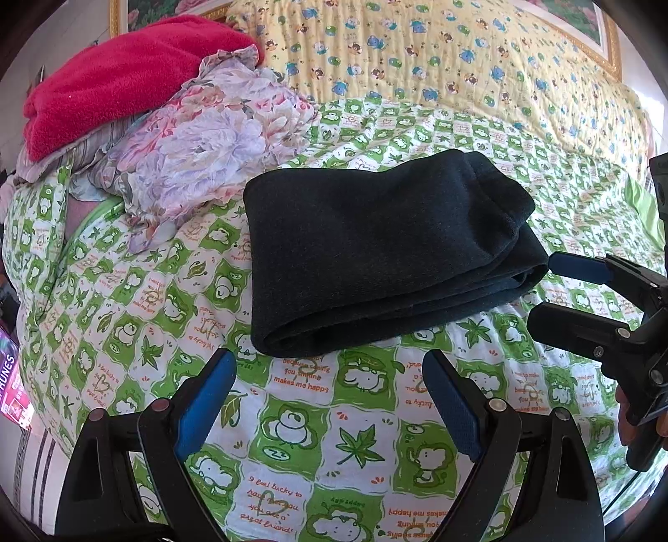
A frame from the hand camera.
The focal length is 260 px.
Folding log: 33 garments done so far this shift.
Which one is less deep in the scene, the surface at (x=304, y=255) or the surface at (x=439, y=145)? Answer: The surface at (x=304, y=255)
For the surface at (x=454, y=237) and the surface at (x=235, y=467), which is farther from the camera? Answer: The surface at (x=454, y=237)
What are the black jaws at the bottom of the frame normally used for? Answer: They're used for gripping and picking up objects.
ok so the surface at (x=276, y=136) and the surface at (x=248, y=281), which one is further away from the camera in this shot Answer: The surface at (x=276, y=136)
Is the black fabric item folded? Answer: Yes, the black fabric is folded over on itself.
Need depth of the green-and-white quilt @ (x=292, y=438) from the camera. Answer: 4.8 inches
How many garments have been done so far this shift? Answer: 33 garments have been done so far this shift.
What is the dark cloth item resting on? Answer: It's resting on a bed covered with a green and white patterned sheet.
